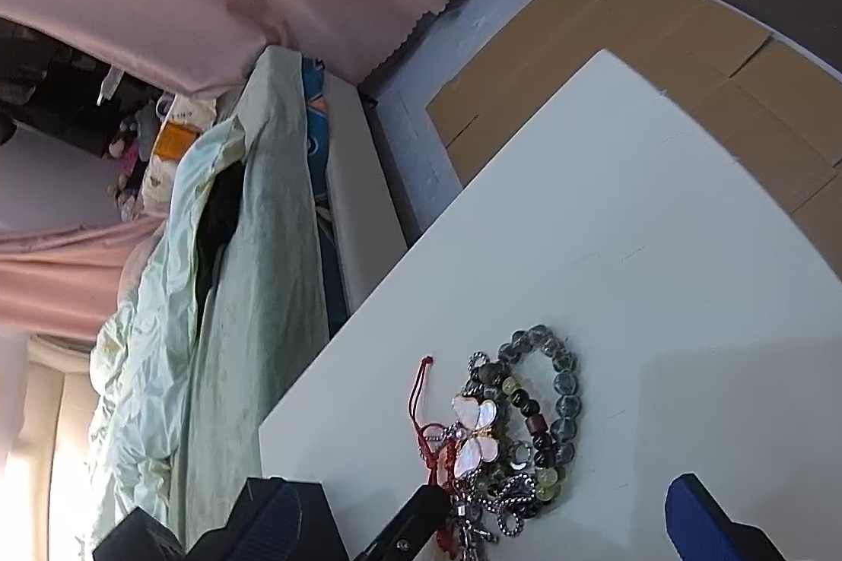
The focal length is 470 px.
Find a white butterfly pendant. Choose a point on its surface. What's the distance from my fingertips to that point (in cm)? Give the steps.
Where the fingertips would meet: pixel (484, 478), depth ≈ 12.9 cm
White butterfly pendant: pixel (477, 416), depth ≈ 21.7 cm
Forward = object depth − fingertip depth = 21.7 − 12.9 = 8.8 cm
Right of the fingertips ≈ -0.2 cm
Down from the fingertips ≈ -0.6 cm
Total distance = √(forward² + right² + down²) = √(8.8² + (-0.2)² + (-0.6)²) = 8.8 cm
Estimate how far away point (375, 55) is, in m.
1.368
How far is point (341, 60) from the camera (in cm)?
132.6
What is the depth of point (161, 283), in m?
1.084
